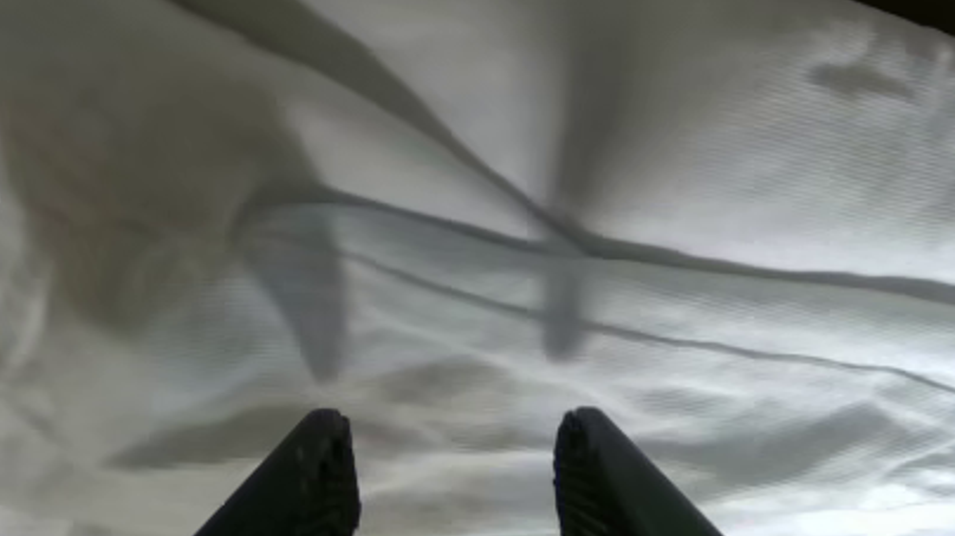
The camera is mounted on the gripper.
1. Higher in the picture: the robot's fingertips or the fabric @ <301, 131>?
the fabric @ <301, 131>
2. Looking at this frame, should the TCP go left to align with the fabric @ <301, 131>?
yes
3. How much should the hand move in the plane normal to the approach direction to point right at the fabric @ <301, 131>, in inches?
left by 0.7 in and up by 1.5 in
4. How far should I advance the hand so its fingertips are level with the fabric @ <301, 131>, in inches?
0.5 in
